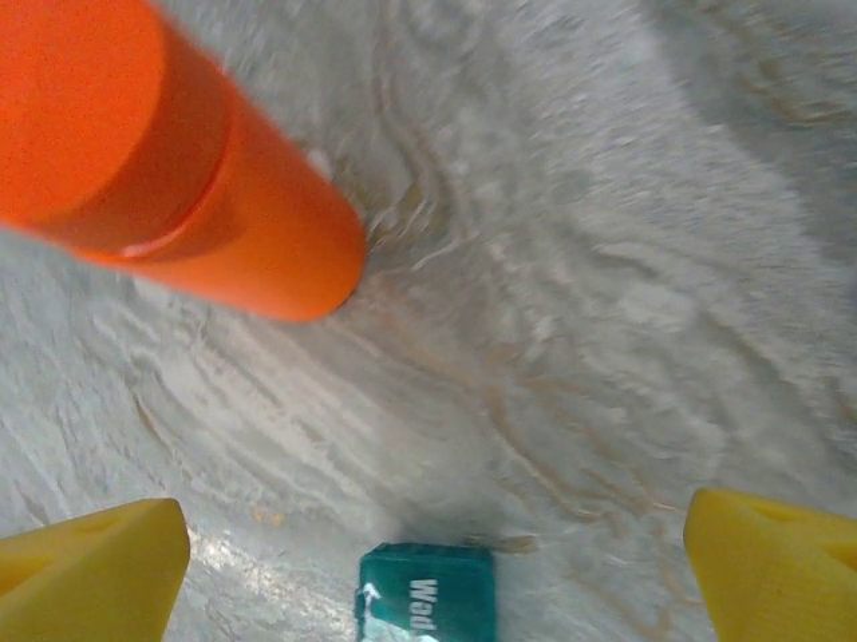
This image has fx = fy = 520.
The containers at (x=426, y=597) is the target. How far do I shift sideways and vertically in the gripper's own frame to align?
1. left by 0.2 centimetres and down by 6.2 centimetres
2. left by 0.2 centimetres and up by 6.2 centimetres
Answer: 1
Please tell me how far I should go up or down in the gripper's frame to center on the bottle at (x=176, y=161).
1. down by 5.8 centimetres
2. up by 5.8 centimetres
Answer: 2
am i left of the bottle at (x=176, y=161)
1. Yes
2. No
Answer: 2
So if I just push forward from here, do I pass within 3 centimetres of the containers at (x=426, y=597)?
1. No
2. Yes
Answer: 1
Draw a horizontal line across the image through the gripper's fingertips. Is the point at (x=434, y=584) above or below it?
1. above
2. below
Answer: 2
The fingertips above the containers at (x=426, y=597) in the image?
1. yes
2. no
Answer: 1
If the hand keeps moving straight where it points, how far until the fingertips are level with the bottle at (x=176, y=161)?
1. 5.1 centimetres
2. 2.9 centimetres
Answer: 2
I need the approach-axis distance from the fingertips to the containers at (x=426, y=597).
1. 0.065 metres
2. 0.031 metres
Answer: 2
